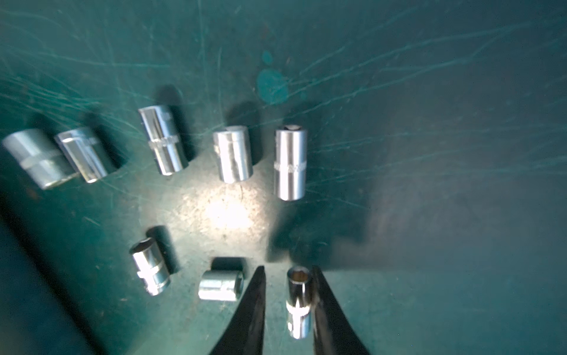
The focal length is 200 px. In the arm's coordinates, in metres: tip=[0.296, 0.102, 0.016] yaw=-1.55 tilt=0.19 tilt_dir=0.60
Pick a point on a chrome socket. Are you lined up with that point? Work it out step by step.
Chrome socket: pixel (299, 304)
Spot straight below the gripper: (283, 286)
Offset right in the image ~ 0.008 m
Offset up in the image ~ 0.000 m
Image right, in the arm's axes = (cos(yaw), sin(yaw)) = (cos(-1.55), sin(-1.55)) = (0.021, -1.000)
Image up, in the arm's axes = (-sin(yaw), cos(yaw)) = (1.000, 0.021)
Move = offset right * image right + offset up * image up = 0.008 * (0.021, -1.000) + 0.000 * (1.000, 0.021) = (0.000, -0.008) m
New position = tip + move = (0.296, 0.102) + (0.000, -0.008) = (0.296, 0.094) m
Length of the move = sqrt(0.000**2 + (-0.008)**2) = 0.008 m
Lined up (within 0.02 m)? 0.008 < 0.02, so yes
